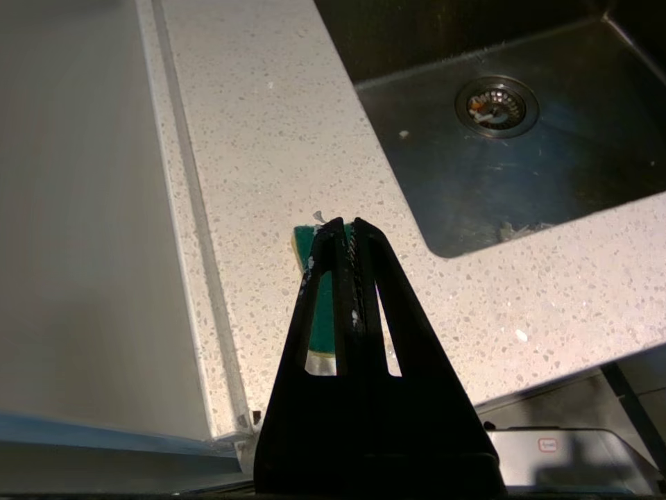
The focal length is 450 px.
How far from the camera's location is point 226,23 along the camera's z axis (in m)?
0.450

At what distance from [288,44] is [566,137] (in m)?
0.430

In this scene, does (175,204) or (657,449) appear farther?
(657,449)

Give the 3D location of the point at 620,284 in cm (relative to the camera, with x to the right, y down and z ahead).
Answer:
(19.8, 2.4, 32.1)

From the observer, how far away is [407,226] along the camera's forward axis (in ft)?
1.115

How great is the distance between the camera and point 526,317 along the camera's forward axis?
0.313 m

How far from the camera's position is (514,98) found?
26.74 inches

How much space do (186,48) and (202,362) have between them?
31.4 cm

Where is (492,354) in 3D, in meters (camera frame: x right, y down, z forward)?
(0.106, 0.070, 0.304)

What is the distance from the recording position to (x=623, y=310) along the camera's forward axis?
12.32 inches

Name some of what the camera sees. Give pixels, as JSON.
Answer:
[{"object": "green-and-yellow sponge", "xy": [322, 313]}]

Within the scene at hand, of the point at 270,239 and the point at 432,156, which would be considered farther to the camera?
the point at 432,156

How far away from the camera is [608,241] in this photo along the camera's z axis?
33.4cm

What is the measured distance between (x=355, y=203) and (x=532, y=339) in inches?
6.14

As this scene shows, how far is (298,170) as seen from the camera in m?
0.365

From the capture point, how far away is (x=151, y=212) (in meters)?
0.288

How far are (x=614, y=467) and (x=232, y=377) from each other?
2.685ft

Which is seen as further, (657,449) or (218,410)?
(657,449)
